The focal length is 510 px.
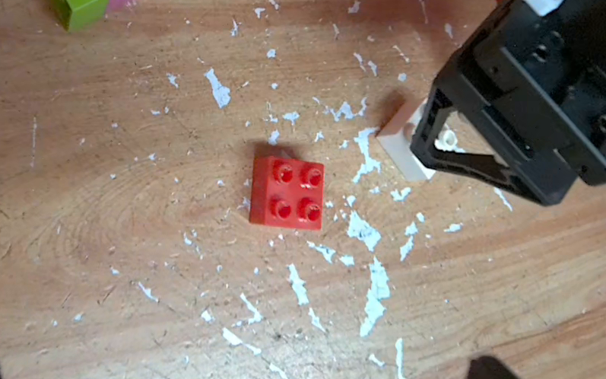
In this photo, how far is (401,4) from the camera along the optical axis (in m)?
0.322

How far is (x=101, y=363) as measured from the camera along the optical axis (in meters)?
0.234

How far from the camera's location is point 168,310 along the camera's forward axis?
0.249 m

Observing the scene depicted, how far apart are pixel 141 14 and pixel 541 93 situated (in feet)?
0.591

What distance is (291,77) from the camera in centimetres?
28.3

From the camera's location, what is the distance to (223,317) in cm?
26.3

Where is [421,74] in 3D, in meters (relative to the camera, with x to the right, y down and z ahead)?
(0.073, -0.069, 0.328)

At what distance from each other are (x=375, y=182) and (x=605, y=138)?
0.412 ft

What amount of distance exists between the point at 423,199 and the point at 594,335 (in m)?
0.157

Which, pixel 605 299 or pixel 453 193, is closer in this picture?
pixel 453 193

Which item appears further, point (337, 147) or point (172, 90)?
point (337, 147)

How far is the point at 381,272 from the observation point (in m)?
0.309

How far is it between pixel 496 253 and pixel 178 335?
20.6cm

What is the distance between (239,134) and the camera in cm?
26.7

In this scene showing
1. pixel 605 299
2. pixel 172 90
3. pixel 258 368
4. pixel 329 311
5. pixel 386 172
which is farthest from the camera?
pixel 605 299

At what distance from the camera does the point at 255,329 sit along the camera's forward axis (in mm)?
271

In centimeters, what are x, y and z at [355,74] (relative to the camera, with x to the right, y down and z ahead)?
(3.0, -6.5, 30.4)

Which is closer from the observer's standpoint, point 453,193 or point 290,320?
point 290,320

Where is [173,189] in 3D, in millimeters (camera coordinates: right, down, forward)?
(-65, -1, 250)

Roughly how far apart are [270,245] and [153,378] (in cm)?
8.1

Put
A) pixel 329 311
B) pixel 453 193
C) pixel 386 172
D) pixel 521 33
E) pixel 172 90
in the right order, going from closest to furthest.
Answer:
pixel 521 33 → pixel 172 90 → pixel 329 311 → pixel 386 172 → pixel 453 193

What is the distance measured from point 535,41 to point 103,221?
0.196m

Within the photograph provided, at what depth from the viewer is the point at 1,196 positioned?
21.2cm
